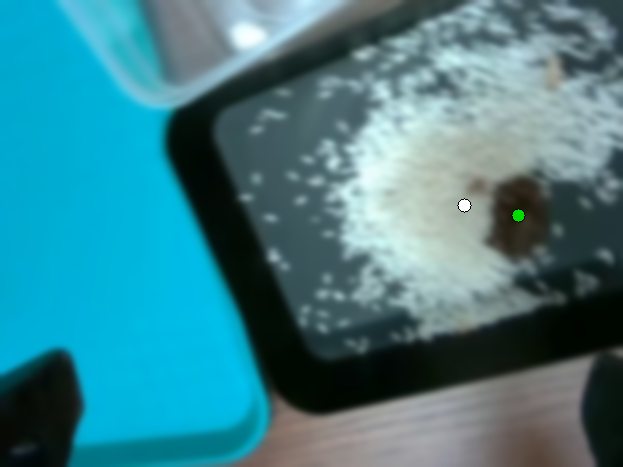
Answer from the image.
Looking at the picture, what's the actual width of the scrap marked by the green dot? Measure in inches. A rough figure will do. 1 inch.
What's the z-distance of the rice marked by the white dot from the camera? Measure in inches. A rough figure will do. 11 inches.
